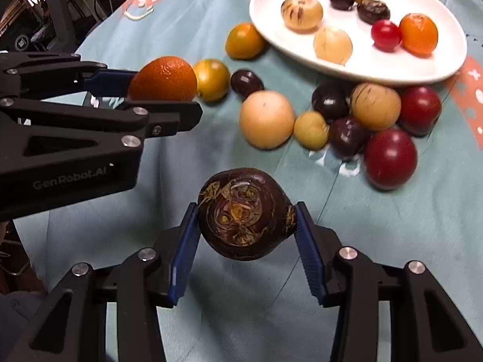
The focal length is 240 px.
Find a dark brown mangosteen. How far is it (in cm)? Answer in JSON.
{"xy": [245, 214], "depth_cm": 10.1}
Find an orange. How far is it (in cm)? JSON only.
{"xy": [165, 79], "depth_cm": 12.4}
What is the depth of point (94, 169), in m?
0.061
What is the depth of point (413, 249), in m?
0.126
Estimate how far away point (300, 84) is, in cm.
21.3
